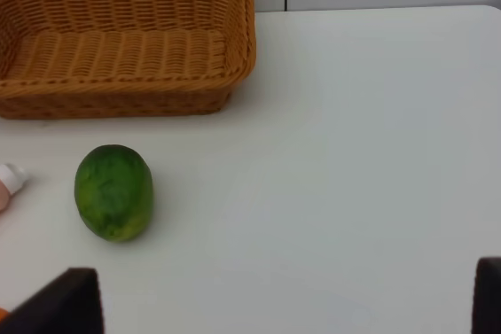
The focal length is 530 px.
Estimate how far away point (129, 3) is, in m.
0.624
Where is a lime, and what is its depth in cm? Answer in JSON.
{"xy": [114, 193], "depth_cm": 41.3}
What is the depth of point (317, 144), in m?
0.522
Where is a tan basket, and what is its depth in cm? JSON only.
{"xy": [111, 102], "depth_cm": 51.6}
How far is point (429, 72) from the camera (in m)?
0.598
